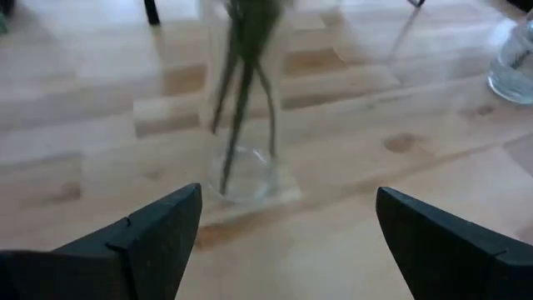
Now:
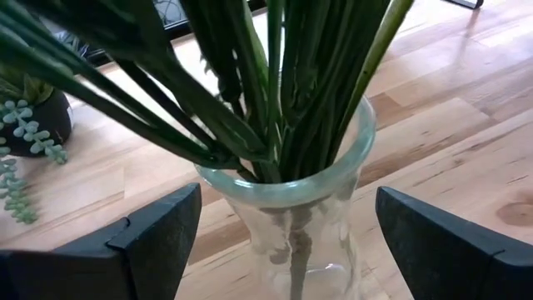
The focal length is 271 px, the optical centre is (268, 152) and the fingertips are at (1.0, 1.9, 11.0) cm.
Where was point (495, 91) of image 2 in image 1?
[412, 67]
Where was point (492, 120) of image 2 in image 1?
[401, 86]
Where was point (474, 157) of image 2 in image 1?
[381, 106]
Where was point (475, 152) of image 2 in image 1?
[383, 102]
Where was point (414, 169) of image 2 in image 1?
[339, 105]
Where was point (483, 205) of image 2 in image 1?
[376, 136]
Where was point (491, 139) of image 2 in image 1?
[396, 97]
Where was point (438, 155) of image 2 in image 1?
[357, 100]
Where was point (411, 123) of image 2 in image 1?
[345, 75]
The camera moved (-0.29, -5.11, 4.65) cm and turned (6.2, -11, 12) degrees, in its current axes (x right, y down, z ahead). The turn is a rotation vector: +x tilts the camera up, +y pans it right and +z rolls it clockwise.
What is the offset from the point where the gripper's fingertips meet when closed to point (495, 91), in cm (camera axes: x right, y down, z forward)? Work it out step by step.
In image 1: (412, 67)
Lens distortion: small
Corrected for the turn = (412, 67) rotated by (-6.2, 11, -12) degrees = (459, 54)
Parallax in y = 54 − 91 = -37 px
Pixels from centre = 54 − 152 = -98 px
Depth = (focal length × move down − pixels from centre × move ahead) / parallax = (271 × (-5.11) − (-98) × 4.65) / (-37) = (-1384.81 − (-455.7)) / (-37) = -929.11 / (-37) = 25.1 cm
Right of the camera ≈ 21.5 cm
Down from the camera ≈ -5.7 cm
Offset = (right, down, depth) − fingertips = (21.5, -5.7, 25.1) − (1.0, 1.9, 11.0) = (20.5, -7.6, 14.1) cm
Is that point where the fingertips would close? no
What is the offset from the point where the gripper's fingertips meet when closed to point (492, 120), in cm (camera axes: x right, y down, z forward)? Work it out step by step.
In image 1: (401, 86)
Lens distortion: small
Corrected for the turn = (401, 86) rotated by (-6.2, 11, -12) degrees = (452, 76)
Parallax in y = 76 − 120 = -44 px
Pixels from centre = 76 − 152 = -76 px
Depth = (focal length × move down − pixels from centre × move ahead) / parallax = (271 × (-5.11) − (-76) × 4.65) / (-44) = (-1384.81 − (-353.4)) / (-44) = -1031.41 / (-44) = 23.4 cm
Right of the camera ≈ 19.7 cm
Down from the camera ≈ -2.8 cm
Offset = (right, down, depth) − fingertips = (19.7, -2.8, 23.4) − (1.0, 1.9, 11.0) = (18.7, -4.7, 12.4) cm
Is that point where the fingertips would close? no
